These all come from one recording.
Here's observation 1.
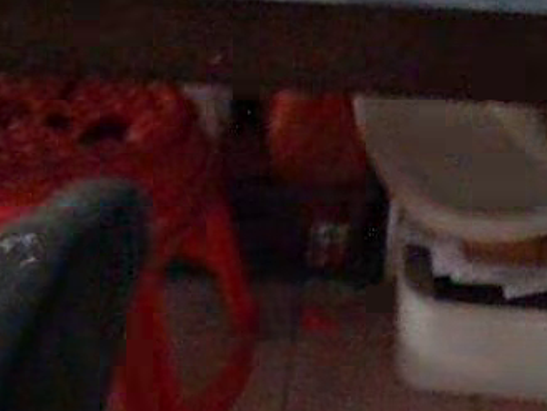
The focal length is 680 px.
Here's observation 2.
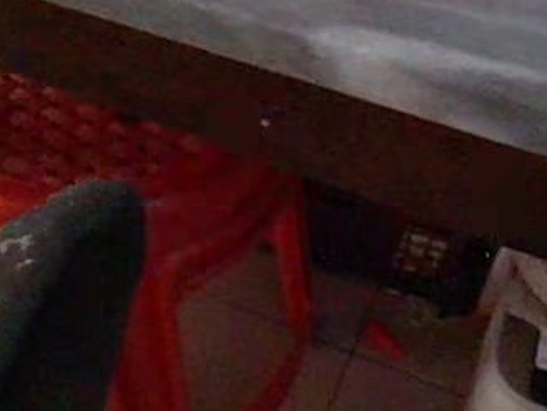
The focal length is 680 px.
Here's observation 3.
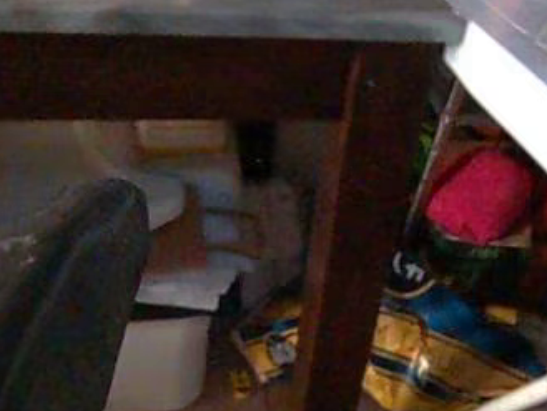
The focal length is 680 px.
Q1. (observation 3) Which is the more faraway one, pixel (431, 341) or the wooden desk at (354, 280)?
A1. Pixel (431, 341)

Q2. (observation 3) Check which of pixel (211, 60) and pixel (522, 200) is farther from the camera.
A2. Pixel (522, 200)

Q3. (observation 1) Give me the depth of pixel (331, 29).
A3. Approx. 369 millimetres

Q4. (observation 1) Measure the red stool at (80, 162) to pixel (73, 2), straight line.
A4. Approx. 267 millimetres

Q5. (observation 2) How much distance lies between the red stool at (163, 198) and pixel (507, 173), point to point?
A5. Approx. 305 millimetres

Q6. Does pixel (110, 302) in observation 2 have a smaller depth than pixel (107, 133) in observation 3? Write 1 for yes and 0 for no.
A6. 1

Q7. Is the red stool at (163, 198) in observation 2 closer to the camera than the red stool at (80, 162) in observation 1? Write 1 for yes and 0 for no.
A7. 1

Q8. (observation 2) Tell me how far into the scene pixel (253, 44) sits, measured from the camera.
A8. Approx. 184 millimetres

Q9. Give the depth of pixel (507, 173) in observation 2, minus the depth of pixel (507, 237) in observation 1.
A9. -628 millimetres

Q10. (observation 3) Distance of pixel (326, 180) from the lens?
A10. Approx. 572 millimetres

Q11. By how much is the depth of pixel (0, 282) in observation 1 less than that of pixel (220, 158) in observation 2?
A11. 411 millimetres

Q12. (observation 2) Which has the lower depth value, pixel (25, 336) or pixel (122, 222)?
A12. Pixel (25, 336)

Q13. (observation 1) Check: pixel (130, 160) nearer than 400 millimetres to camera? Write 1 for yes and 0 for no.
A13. 0

